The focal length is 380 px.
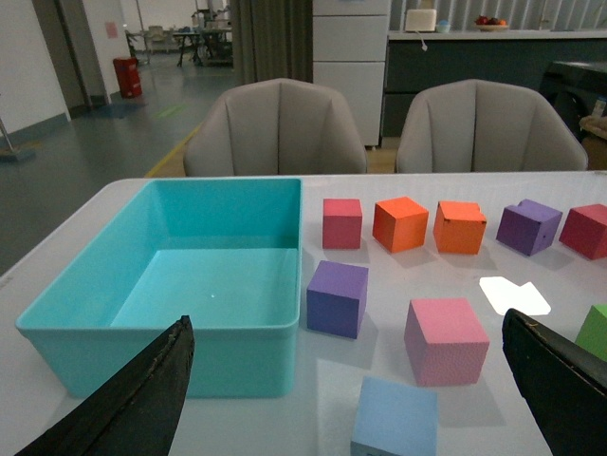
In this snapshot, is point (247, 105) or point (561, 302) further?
point (247, 105)

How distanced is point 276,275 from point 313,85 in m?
0.70

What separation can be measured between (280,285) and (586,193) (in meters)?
0.69

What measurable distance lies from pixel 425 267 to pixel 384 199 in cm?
24.1

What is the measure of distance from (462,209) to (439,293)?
0.485ft

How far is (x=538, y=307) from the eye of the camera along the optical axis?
1.563 feet

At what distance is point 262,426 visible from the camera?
1.126 ft

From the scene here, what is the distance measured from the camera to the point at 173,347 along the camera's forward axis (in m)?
0.09

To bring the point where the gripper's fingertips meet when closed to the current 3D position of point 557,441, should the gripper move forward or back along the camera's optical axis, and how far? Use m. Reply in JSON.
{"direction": "back", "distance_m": 0.020}

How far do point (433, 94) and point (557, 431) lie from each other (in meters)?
1.10

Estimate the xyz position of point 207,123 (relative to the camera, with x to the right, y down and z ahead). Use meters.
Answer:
(-0.256, -0.293, 1.011)

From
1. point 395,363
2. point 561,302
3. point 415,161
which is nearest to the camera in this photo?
point 395,363

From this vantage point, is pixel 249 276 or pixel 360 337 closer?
pixel 360 337

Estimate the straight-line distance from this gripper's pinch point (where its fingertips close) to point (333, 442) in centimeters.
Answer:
27.9

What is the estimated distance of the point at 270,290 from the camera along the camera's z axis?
20.13 inches

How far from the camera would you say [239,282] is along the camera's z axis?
1.729 feet

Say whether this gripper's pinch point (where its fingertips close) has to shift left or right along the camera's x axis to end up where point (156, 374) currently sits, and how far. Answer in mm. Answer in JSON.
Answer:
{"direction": "left", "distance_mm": 39}

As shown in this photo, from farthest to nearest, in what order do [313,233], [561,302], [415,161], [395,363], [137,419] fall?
[415,161] > [313,233] > [561,302] > [395,363] > [137,419]

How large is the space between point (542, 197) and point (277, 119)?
0.68 meters

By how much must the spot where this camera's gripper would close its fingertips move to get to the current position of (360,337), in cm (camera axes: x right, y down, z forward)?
(5.8, 9.8, 33.3)

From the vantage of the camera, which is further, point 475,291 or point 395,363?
point 475,291

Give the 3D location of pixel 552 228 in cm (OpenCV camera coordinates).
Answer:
(37.6, -0.8, 56.6)

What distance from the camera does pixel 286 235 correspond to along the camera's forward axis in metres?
0.62

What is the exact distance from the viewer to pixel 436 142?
1.04m

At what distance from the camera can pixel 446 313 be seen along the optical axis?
37.4 cm

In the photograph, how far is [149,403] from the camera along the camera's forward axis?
7.6 cm

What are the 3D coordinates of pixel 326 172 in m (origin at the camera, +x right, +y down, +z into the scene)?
(0.063, -0.163, 1.013)
